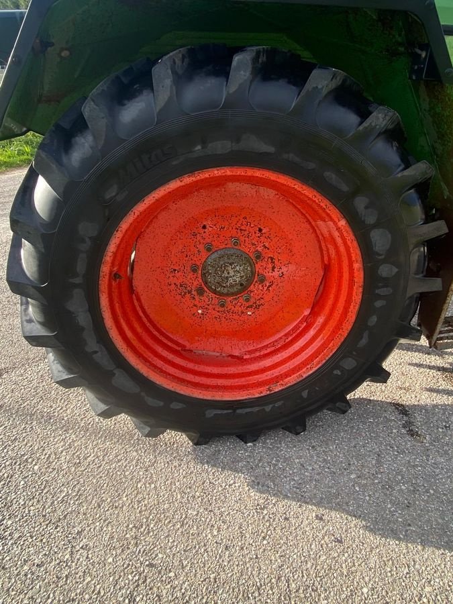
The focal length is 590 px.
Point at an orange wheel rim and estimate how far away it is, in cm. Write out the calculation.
Location: (230, 284)
Endpoints: (101, 306), (361, 262)
Size in the image = sqrt((361 - 101)^2 + (306 - 262)^2) = 264 px
Actual size: about 103.8 cm
Depth = focal length * actual size / size in the image = 590 * 103.8 / 264 = 232.0 cm
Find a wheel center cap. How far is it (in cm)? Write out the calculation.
Location: (228, 272)
Endpoints: (201, 276), (254, 267)
Size in the image = sqrt((254 - 201)^2 + (276 - 267)^2) = 54 px
Actual size: about 21.2 cm
Depth = focal length * actual size / size in the image = 590 * 21.2 / 54 = 231.6 cm
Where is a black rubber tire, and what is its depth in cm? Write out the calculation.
Location: (192, 139)
Endpoints: (7, 270), (430, 170)
Size in the image = sqrt((430 - 7)^2 + (270 - 170)^2) = 435 px
Actual size: about 145.8 cm
Depth = focal length * actual size / size in the image = 590 * 145.8 / 435 = 197.8 cm
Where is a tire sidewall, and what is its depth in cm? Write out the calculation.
Location: (219, 152)
Endpoints: (49, 283), (404, 229)
Size in the image = sqrt((404 - 49)^2 + (283 - 229)^2) = 359 px
Actual size: about 123.5 cm
Depth = focal length * actual size / size in the image = 590 * 123.5 / 359 = 203.0 cm
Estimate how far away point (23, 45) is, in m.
1.855
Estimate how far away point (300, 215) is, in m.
2.275
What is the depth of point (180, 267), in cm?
233.5
